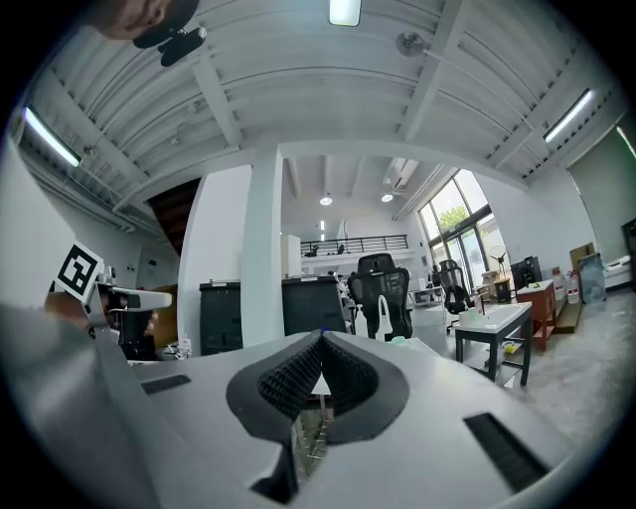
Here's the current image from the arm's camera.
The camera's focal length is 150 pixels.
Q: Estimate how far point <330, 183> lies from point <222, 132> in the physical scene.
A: Around 213.0in, point to point.
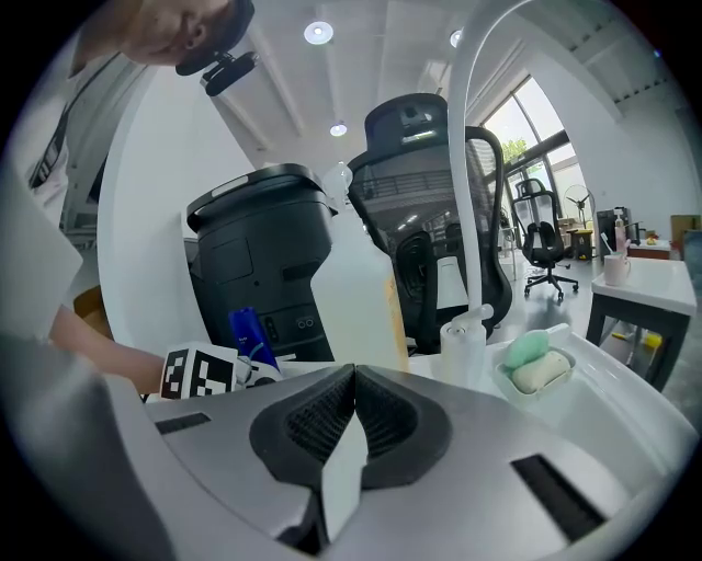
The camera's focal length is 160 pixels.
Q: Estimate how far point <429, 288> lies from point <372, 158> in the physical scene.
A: Around 17.3in, point to point.
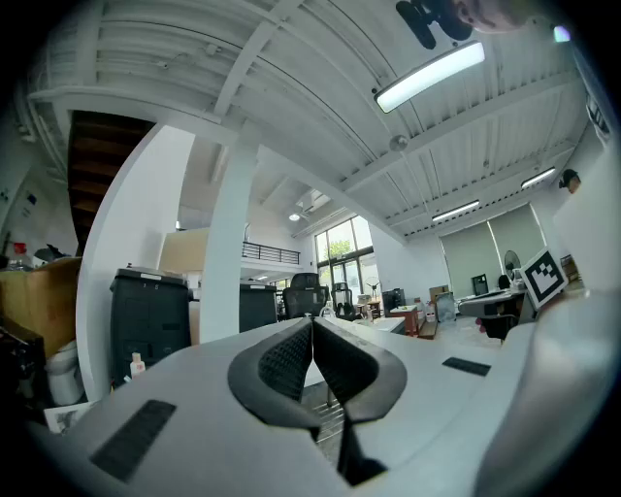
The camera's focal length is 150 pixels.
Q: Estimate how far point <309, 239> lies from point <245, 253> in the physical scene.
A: Around 140.8in, point to point.
